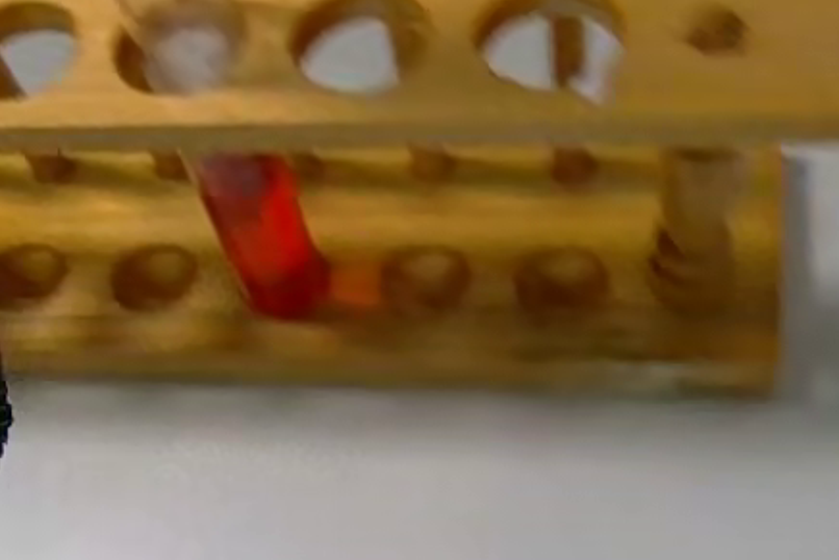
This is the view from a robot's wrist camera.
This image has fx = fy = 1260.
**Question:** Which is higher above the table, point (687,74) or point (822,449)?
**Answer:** Point (687,74)

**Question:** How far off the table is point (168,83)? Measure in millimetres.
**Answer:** Roughly 86mm

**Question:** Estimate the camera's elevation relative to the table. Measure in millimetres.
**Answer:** Roughly 232mm

